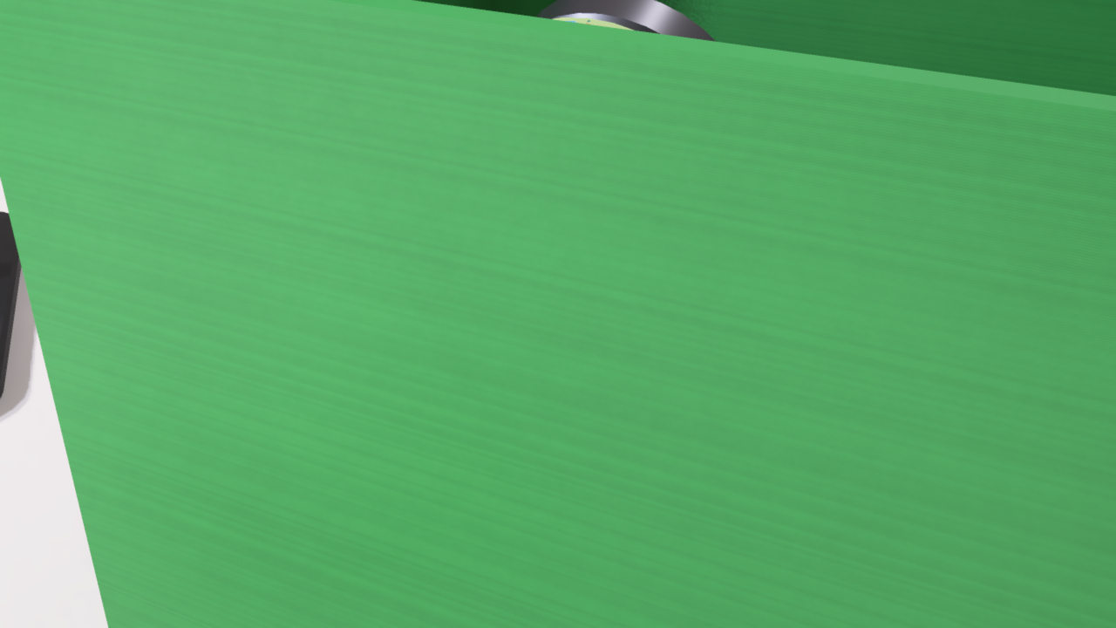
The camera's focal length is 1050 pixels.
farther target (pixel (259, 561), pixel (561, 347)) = Pixel (259, 561)
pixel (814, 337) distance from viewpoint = 14.7 centimeters
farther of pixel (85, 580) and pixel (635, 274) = Pixel (85, 580)
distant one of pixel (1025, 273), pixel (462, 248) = Pixel (462, 248)
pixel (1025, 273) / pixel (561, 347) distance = 6.8 centimeters
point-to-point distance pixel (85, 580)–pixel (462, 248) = 26.0 centimeters
